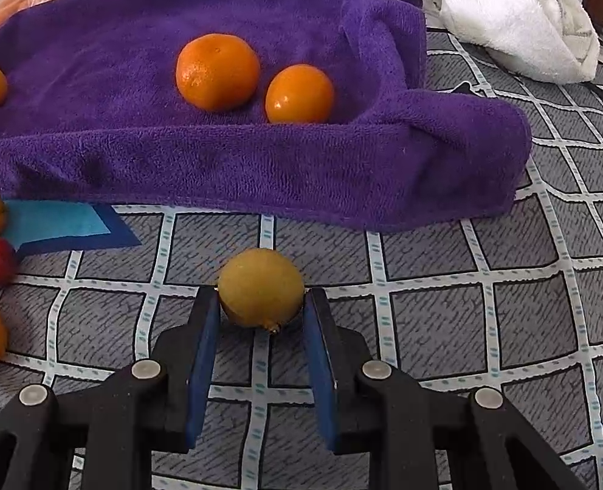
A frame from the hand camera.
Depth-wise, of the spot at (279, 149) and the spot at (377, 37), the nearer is the spot at (279, 149).
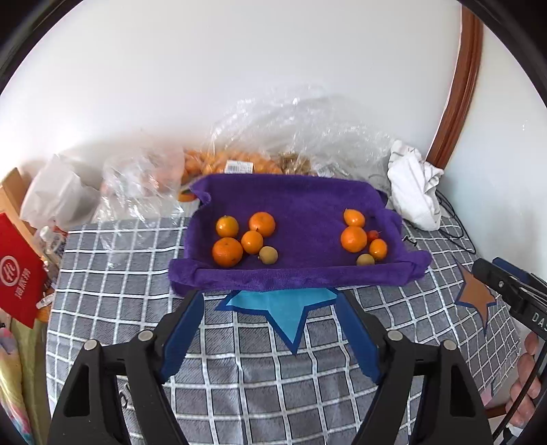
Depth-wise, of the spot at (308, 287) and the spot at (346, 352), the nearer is the spot at (346, 352).
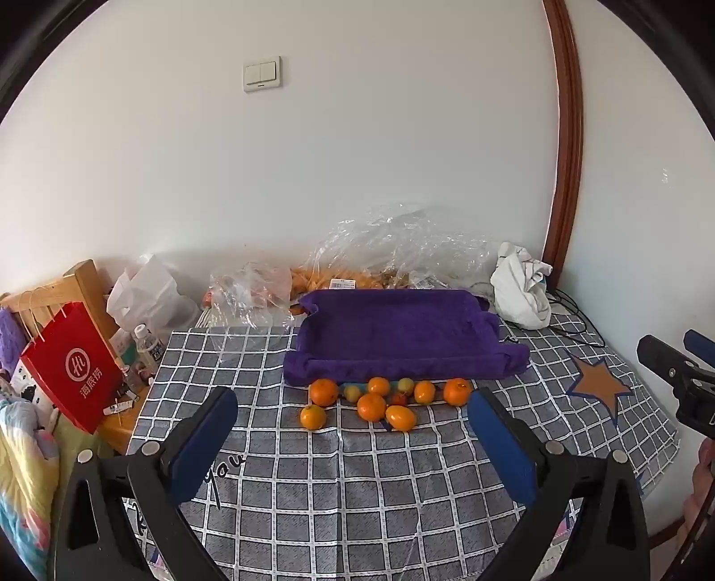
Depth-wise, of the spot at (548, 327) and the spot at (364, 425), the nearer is the spot at (364, 425).
